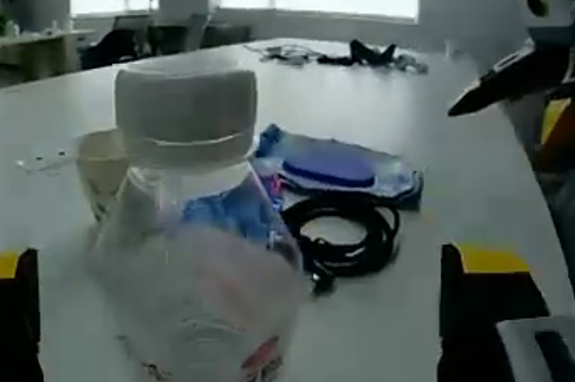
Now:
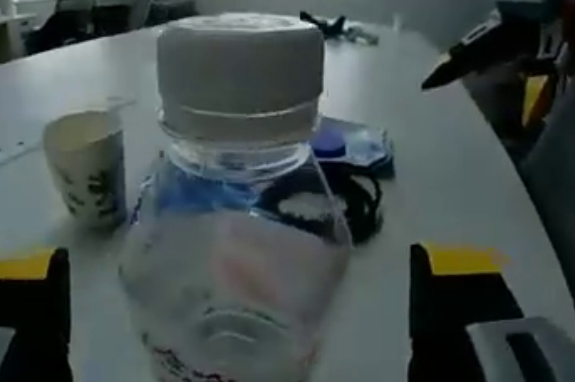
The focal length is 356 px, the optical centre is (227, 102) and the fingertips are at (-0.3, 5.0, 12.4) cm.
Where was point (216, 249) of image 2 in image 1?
[177, 258]
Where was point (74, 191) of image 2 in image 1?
[101, 201]
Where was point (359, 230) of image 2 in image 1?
[374, 258]
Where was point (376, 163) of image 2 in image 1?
[402, 194]
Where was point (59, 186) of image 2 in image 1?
[88, 196]
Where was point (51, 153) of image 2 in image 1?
[81, 164]
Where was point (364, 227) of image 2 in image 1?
[379, 255]
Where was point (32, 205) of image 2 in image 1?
[59, 211]
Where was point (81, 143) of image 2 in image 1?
[111, 157]
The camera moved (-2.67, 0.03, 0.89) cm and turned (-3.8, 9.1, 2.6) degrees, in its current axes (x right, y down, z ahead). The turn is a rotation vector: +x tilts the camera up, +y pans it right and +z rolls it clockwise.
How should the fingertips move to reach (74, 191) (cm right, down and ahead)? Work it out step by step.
Same point in image 1: (101, 201)
Lens distortion: too large to triangulate
Depth by eye ≈ 24.0 cm
Right of the camera ≈ -11.3 cm
Down from the camera ≈ 6.6 cm
From the fingertips = (right, down, depth) - fingertips = (-11.3, 6.6, 24.0) - (-0.3, 5.0, 12.4) = (-11.0, 1.6, 11.6) cm
Would closing now pinch that exact spot? no
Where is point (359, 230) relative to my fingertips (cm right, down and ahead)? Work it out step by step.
Same point in image 1: (374, 258)
Lens distortion: too large to triangulate
Depth by eye ≈ 24.9 cm
Right of the camera ≈ 10.2 cm
Down from the camera ≈ 9.9 cm
From the fingertips = (right, down, depth) - fingertips = (10.2, 9.9, 24.9) - (-0.3, 5.0, 12.4) = (10.5, 4.9, 12.5) cm
Would closing now pinch that exact spot? no
